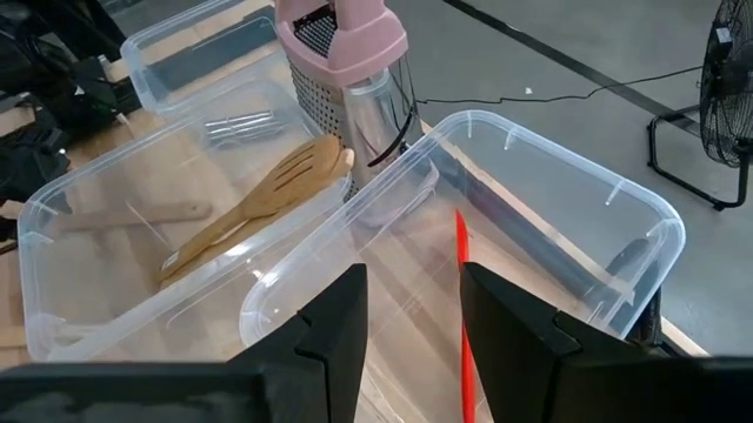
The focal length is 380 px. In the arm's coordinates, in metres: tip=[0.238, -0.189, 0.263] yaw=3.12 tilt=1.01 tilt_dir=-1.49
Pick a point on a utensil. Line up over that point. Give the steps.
Utensil: at (318, 163)
Spot straight below the gripper: (447, 421)
Offset right in the picture ≈ -0.080 m
Offset up in the picture ≈ 0.157 m
Picture right, in the arm's axes = (cos(yaw), sin(yaw)) = (cos(3.12), sin(3.12)) = (-1.000, 0.022)
Picture up, in the arm's axes = (-sin(yaw), cos(yaw)) = (-0.022, -1.000)
Move = offset right × picture right + offset up × picture up = -0.080 × (-1.000, 0.022) + 0.157 × (-0.022, -1.000) = (0.077, -0.159) m
Target = tip + move = (0.238, -0.189) + (0.077, -0.159) = (0.315, -0.348) m
Length of the move = √(0.077² + (-0.159)²) = 0.177 m
Lined up to begin with (within 0.02 m)? 0.177 ≥ 0.02, so no
